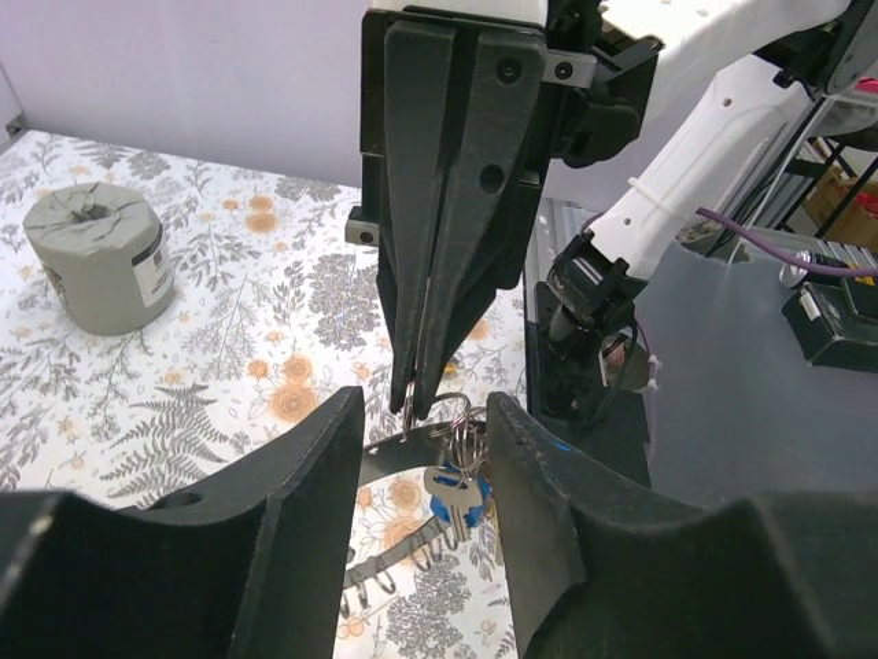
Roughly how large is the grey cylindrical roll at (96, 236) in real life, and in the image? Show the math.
Physical size ~ 14.6 cm
Opposite edges: (71, 187), (143, 325)
Size in pixels = sqrt((143 - 71)**2 + (325 - 187)**2) = 156 px
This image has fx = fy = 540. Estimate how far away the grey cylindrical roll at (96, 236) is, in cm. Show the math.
Depth = focal length * physical size / size in pixels = 540 * 14.6 / 156 = 50.5 cm
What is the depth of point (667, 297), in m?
0.719
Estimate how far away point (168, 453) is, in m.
0.475
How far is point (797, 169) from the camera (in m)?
0.946
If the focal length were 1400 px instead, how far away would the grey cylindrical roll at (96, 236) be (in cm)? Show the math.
Depth = focal length * physical size / size in pixels = 1400 * 14.6 / 156 = 131.0 cm
